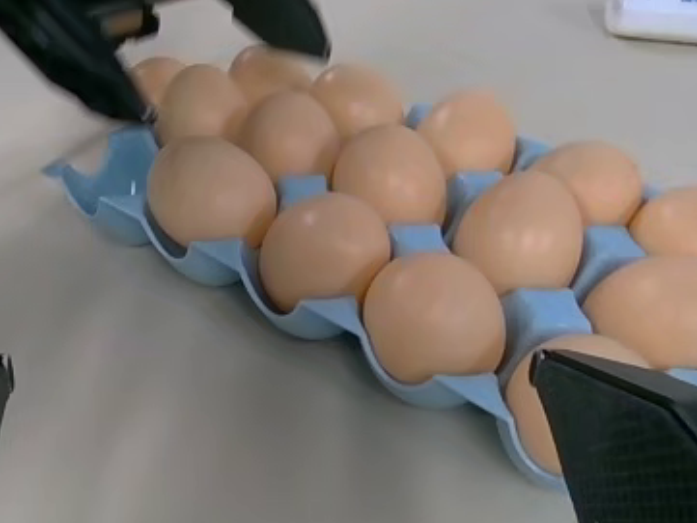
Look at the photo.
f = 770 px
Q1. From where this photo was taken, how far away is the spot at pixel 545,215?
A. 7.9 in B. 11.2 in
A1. B

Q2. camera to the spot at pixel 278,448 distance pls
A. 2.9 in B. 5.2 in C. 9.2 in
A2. C

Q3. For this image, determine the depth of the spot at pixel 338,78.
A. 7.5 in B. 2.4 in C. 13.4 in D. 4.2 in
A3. C

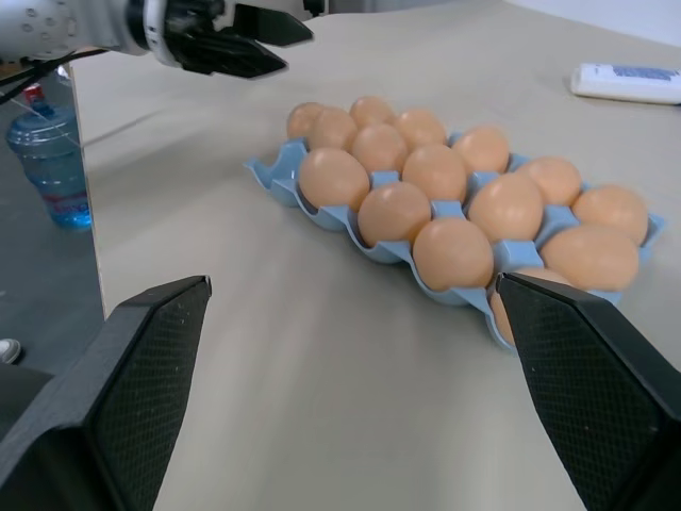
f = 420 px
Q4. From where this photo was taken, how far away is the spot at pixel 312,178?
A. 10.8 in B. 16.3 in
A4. A

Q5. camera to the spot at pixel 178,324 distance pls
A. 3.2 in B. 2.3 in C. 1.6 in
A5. A

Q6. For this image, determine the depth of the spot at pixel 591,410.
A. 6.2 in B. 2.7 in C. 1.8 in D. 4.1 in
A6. B

